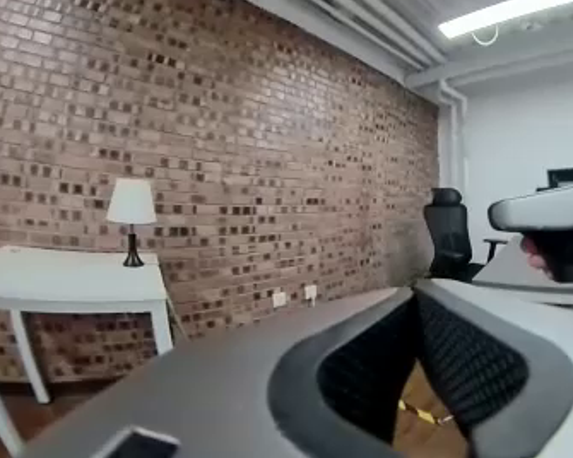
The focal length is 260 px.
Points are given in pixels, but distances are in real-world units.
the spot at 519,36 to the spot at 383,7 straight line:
1.4 m
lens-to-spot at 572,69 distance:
1.1 m
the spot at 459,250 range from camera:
1.8 m
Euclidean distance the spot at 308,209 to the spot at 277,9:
1.4 m
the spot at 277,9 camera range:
1.5 m
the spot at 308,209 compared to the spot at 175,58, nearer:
the spot at 175,58
